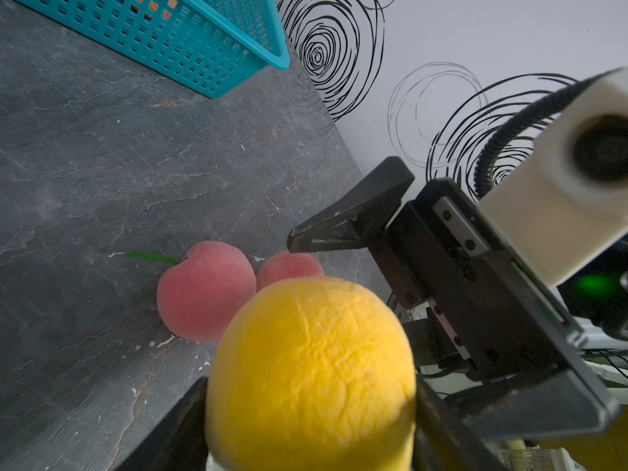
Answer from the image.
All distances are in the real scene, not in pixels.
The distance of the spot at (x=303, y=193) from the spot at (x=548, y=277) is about 33.6 cm.
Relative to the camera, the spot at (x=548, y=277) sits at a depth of 12.5 cm.
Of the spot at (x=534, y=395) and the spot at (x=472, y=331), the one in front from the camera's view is the spot at (x=534, y=395).
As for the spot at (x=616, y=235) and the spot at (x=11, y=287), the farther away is the spot at (x=11, y=287).
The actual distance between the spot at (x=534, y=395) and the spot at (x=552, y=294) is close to 4.9 cm.
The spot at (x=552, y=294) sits 12.6 cm from the camera.
